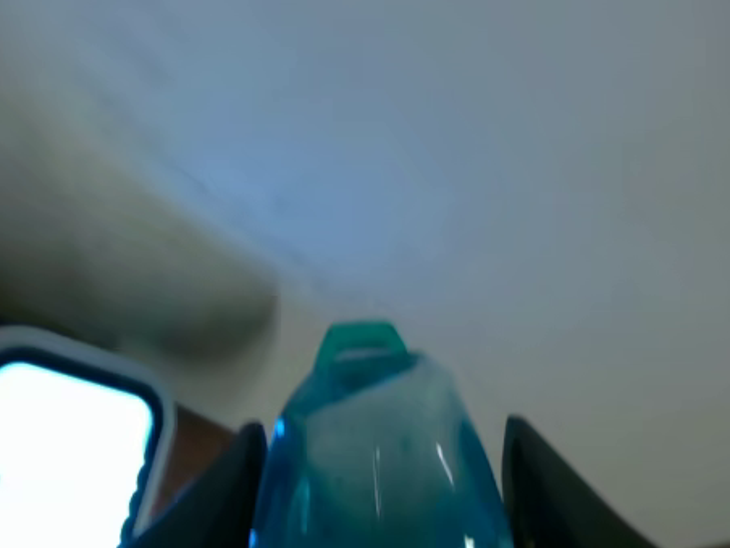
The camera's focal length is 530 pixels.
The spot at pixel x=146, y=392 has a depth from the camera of 22 cm.
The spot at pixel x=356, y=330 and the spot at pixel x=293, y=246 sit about 6 cm from each other.
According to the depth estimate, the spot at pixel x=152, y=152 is 18 cm from the camera.
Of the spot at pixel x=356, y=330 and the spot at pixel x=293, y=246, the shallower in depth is the spot at pixel x=293, y=246.
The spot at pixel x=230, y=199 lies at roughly 19 cm from the camera.
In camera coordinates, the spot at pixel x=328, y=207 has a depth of 20 cm.
